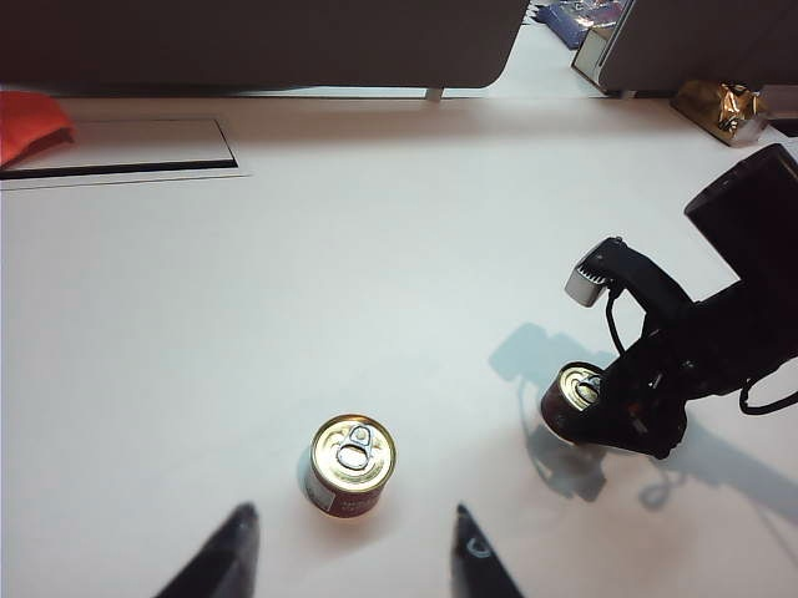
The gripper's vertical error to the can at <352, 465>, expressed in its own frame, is 7 in down.
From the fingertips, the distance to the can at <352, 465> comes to 10 in.
